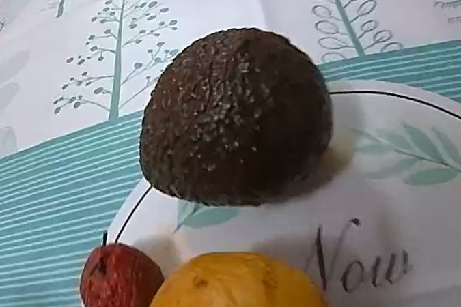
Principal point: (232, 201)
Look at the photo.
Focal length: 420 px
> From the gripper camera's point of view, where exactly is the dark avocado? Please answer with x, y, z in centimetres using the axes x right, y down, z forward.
(0.1, -2.8, 11.5)
